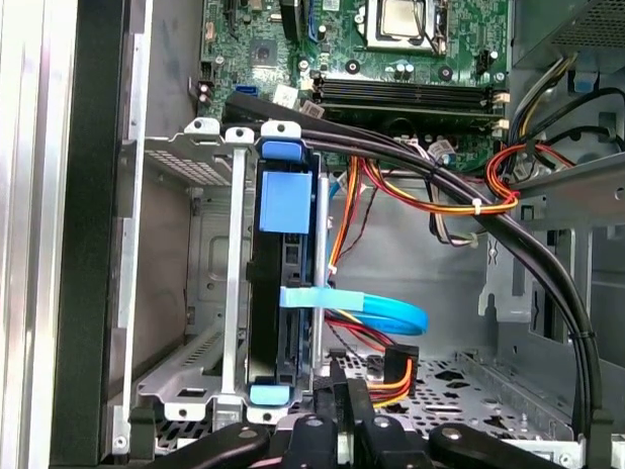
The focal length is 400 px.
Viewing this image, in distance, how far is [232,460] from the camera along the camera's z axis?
9.7 centimetres

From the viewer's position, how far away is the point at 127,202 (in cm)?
16.2

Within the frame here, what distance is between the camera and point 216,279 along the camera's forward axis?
32.3 centimetres

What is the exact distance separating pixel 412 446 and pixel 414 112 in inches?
9.34

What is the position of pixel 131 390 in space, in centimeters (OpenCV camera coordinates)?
(-7.4, 6.4, 16.4)

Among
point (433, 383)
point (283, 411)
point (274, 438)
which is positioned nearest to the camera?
point (274, 438)

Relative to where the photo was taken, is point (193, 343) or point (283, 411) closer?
point (283, 411)

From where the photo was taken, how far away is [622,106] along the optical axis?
0.329 m

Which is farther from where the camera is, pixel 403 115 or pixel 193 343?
pixel 403 115

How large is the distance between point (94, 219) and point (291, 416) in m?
0.112

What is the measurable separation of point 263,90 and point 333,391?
0.248 metres

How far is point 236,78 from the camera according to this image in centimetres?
31.3

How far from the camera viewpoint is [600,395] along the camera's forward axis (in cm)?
18.7

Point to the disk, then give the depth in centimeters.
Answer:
[264, 329], 17.5 centimeters

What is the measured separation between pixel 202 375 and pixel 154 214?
101 millimetres

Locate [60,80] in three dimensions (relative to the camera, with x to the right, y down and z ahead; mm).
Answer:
(-211, -129, 333)

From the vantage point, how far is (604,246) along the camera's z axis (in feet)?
0.807

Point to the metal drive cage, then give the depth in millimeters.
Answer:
(185, 284), 311 millimeters

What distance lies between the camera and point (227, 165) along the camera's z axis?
231 mm
